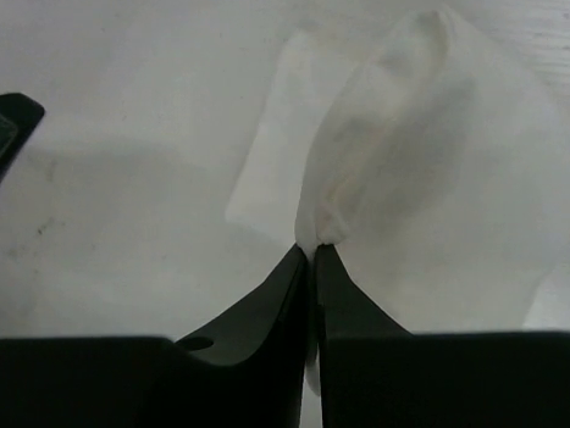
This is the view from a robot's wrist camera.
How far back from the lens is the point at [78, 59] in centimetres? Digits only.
34.0
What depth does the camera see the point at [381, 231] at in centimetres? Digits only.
26.0
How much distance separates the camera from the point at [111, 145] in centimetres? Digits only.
34.1
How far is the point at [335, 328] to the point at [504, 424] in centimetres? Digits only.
5.3
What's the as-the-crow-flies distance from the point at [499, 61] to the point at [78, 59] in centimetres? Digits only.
27.7
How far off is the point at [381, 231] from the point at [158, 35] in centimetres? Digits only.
18.9
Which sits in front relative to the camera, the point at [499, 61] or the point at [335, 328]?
point at [335, 328]
